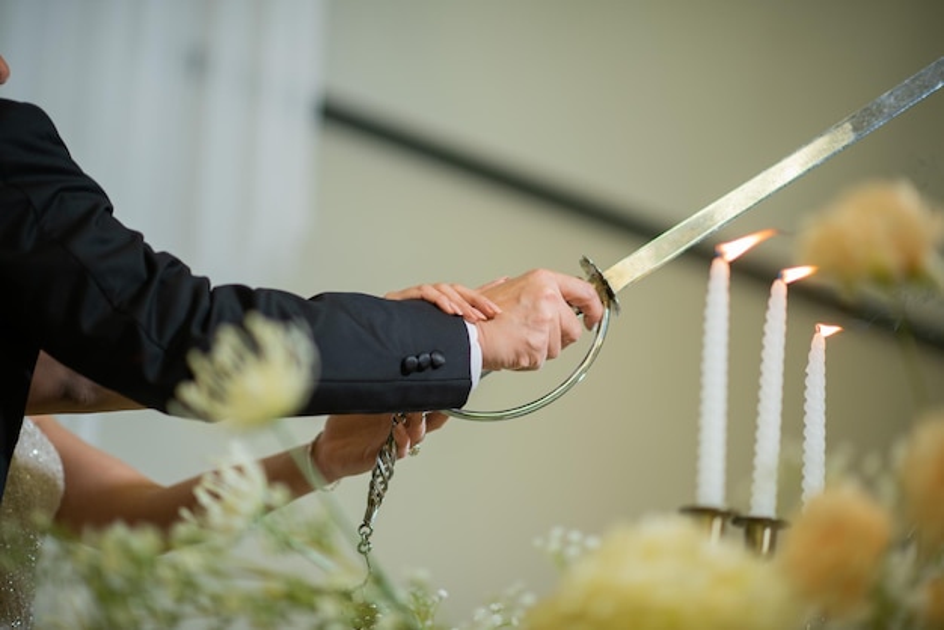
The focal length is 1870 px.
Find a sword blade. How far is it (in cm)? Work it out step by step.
Pixel: (772, 178)
Opposite edges: (606, 287), (941, 70)
Apparent size = sqrt((941 - 606)**2 + (287 - 70)**2) = 399 px
Actual size ~ 41.5 cm
Depth = focal length * actual size / apparent size = 1870 * 41.5 / 399 = 194.5 cm
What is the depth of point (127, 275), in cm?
178.3
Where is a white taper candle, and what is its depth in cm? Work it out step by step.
Pixel: (717, 374)
Opposite edges: (704, 504), (729, 241)
Apparent size = sqrt((729 - 704)**2 + (504 - 241)**2) = 264 px
Actual size ~ 21.1 cm
Depth = focal length * actual size / apparent size = 1870 * 21.1 / 264 = 149.5 cm
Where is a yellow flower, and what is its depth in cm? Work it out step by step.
Pixel: (251, 374)
Opposite edges: (169, 407), (314, 347)
Apparent size = sqrt((314 - 169)**2 + (407 - 347)**2) = 157 px
Actual size ~ 10.2 cm
Depth = focal length * actual size / apparent size = 1870 * 10.2 / 157 = 121.5 cm
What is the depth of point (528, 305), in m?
1.992
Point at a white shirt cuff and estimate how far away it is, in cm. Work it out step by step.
Pixel: (474, 354)
Opposite edges: (472, 324), (477, 386)
Apparent size = sqrt((477 - 472)**2 + (386 - 324)**2) = 62 px
Actual size ~ 6.3 cm
Depth = focal length * actual size / apparent size = 1870 * 6.3 / 62 = 190.0 cm
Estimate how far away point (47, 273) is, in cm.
178.9
